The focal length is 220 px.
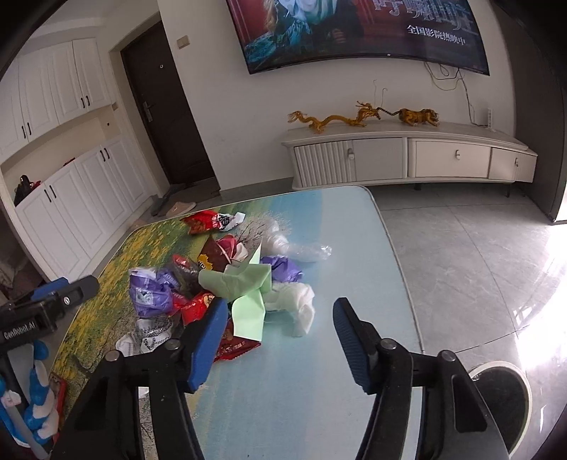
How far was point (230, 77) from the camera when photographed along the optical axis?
993mm

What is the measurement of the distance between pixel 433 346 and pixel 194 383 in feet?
2.321

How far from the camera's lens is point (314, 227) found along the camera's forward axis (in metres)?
0.307

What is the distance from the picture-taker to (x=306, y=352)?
0.176m

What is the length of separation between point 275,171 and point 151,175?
59.77 inches

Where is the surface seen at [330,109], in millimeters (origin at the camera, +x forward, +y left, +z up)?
(1043, -290, 782)

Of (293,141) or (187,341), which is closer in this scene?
(187,341)

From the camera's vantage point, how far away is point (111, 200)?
5.257ft

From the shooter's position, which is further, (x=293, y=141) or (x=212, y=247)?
(x=293, y=141)

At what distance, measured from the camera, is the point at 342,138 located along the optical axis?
918 millimetres

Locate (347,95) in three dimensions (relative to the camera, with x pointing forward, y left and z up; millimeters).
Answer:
(967, -376, 847)

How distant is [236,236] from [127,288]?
0.739 feet

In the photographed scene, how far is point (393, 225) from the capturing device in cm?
95.1

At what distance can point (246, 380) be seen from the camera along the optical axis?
16.6 centimetres

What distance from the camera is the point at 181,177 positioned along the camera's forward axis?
7.251 ft

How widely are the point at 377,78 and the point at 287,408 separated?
1401 mm

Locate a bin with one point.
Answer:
(503,400)
